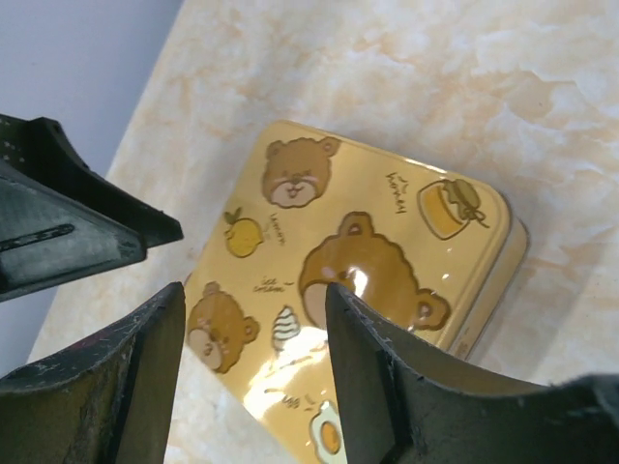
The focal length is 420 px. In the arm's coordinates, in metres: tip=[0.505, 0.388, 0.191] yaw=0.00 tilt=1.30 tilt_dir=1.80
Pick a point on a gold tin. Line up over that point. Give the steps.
Gold tin: pixel (347, 215)
Where the gripper would land: (420, 334)
Gap right in the picture ~ -0.012 m
Gap up in the picture ~ 0.064 m
Picture right, in the arm's axes = (cos(yaw), sin(yaw)) = (cos(0.00), sin(0.00)) = (1.000, 0.000)
Picture up, in the arm's axes = (-sin(yaw), cos(yaw)) = (0.000, 1.000)
Move = gap right * picture right + gap up * picture up = -0.012 * (1.000, 0.000) + 0.064 * (0.000, 1.000) = (-0.012, 0.064) m
Goal = tip + move = (0.505, 0.388) + (-0.012, 0.064) = (0.493, 0.452) m
Distance to move = sqrt((-0.012)**2 + 0.064**2) = 0.065 m
Lined up before the move (within 0.02 m)? 0.065 >= 0.02, so no
